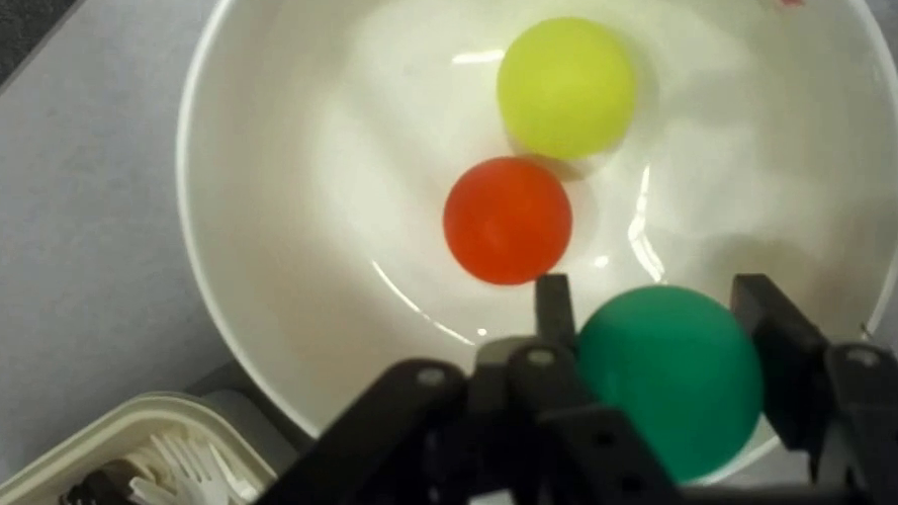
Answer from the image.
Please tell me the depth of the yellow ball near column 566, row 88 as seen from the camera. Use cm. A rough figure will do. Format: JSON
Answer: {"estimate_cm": 21}
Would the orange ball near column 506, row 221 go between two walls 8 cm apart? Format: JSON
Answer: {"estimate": true}
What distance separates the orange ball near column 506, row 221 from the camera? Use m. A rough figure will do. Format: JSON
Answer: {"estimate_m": 0.22}
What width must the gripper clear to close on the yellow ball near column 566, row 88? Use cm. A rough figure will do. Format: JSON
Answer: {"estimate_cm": 4}
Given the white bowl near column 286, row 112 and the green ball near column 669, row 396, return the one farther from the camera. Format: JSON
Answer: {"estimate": "white bowl"}
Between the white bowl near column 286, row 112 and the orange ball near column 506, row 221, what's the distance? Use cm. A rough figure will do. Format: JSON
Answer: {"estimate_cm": 7}
